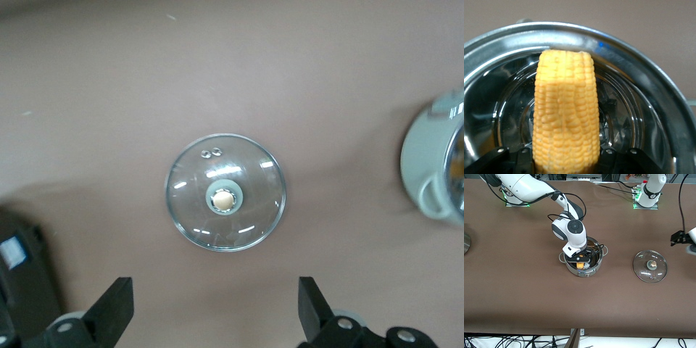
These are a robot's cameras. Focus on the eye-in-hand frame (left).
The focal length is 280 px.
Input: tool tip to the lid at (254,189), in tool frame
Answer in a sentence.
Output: Getting the fingertips onto the lid at (254,189) requires moving 4.9 centimetres right, 0.4 centimetres up and 39.7 centimetres forward.
